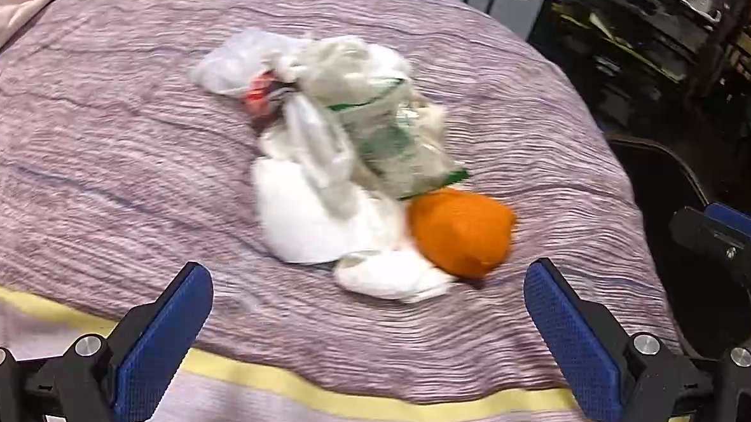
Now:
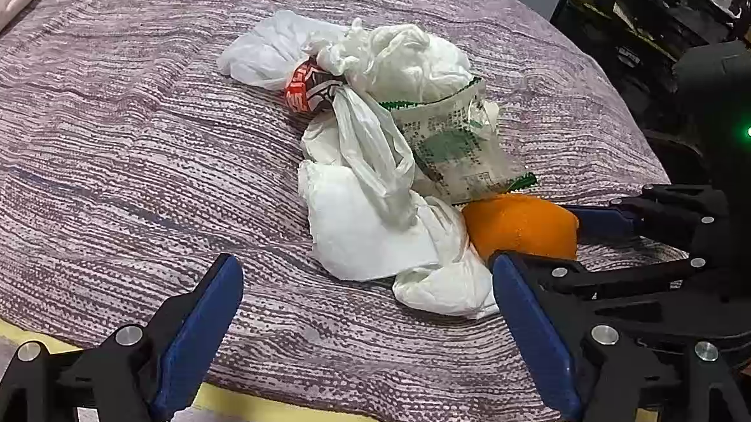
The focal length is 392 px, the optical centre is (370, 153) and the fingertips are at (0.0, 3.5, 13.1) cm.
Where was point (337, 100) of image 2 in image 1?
[289, 104]
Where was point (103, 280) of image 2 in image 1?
[81, 251]
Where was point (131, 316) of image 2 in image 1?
[101, 281]
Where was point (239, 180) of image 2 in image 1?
[203, 174]
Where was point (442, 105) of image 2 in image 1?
[376, 106]
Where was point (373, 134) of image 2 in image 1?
[318, 133]
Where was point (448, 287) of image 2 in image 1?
[384, 272]
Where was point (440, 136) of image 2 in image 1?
[377, 134]
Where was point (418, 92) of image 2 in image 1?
[357, 95]
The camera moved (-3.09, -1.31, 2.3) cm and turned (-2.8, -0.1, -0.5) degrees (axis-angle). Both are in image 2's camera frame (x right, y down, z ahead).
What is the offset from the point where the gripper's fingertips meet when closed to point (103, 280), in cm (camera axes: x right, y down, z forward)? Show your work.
Match in image 1: (81, 251)
Lens distortion: significant, but it mostly cancels in the depth
Corrected for the turn = (81, 251) rotated by (2.8, 0.1, 0.5) degrees = (84, 228)
Shift in y = 228 − 280 = -52 px
Pixels from centre = 228 − 153 = 75 px
Depth = (focal length × move down − pixels from centre × move ahead) / shift = (392 × (-1.31) − 75 × 2.3) / (-52) = (-513.52 − 172.5) / (-52) = -686.02 / (-52) = 13.2 cm
Right of the camera ≈ -11.4 cm
Down from the camera ≈ 5.4 cm
From the fingertips = (right, down, depth) − fingertips = (-11.4, 5.4, 13.2) − (0.0, 3.5, 13.1) = (-11.4, 1.9, 0.1) cm
Between the fingers? no
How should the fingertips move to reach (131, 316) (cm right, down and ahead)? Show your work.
Match in image 1: (101, 281)
Lens distortion: significant, but it mostly cancels in the depth
Corrected for the turn = (101, 281) rotated by (2.8, 0.1, 0.5) degrees = (105, 258)
Shift in y = 258 − 316 = -58 px
Pixels from centre = 258 − 153 = 105 px
Depth = (focal length × move down − pixels from centre × move ahead) / shift = (392 × (-1.31) − 105 × 2.3) / (-58) = (-513.52 − 241.5) / (-58) = -755.02 / (-58) = 13.0 cm
Right of the camera ≈ -9.9 cm
Down from the camera ≈ 6.8 cm
From the fingertips = (right, down, depth) − fingertips = (-9.9, 6.8, 13.0) − (0.0, 3.5, 13.1) = (-9.9, 3.3, -0.1) cm
Between the fingers? no
